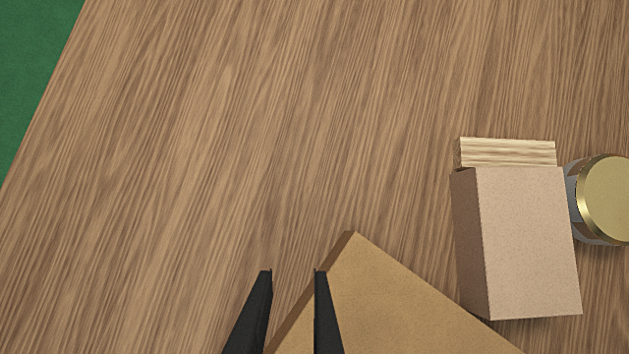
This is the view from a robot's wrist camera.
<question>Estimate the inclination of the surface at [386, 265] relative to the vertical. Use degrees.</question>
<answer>Approx. 90 degrees.</answer>
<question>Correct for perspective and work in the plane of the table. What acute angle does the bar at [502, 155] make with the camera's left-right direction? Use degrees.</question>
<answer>Approx. 1 degree.</answer>
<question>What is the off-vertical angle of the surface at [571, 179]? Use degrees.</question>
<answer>Approx. 0 degrees.</answer>
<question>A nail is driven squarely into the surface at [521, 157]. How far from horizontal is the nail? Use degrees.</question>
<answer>Approx. 90 degrees.</answer>
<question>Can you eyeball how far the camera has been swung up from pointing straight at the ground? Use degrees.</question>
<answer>Approx. 11 degrees.</answer>
